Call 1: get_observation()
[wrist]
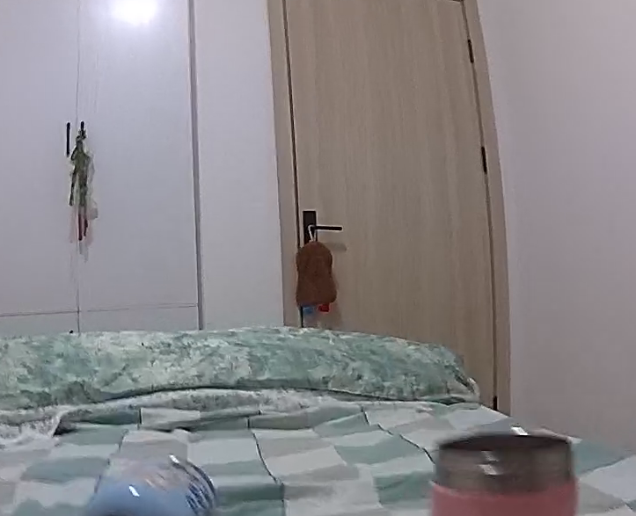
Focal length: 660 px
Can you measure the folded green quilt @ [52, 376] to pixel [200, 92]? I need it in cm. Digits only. 160
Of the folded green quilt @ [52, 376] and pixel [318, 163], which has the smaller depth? folded green quilt @ [52, 376]
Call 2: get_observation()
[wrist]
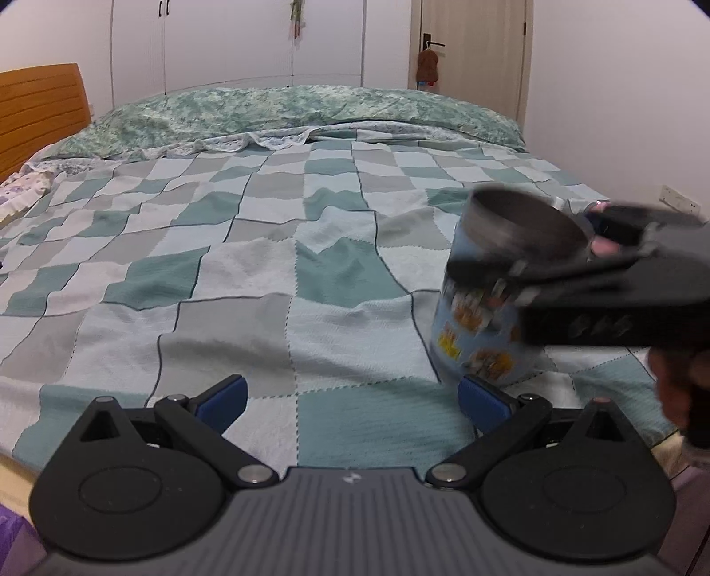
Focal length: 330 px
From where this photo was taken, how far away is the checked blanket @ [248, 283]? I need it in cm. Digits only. 30
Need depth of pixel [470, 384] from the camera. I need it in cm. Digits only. 13
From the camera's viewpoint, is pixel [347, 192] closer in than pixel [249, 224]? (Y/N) N.
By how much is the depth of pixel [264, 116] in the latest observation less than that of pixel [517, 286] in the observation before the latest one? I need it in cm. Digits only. 179
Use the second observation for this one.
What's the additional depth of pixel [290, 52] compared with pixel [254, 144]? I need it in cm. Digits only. 83
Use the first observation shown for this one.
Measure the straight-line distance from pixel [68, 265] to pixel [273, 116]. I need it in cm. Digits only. 96
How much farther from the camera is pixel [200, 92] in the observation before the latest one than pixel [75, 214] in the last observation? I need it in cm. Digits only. 200
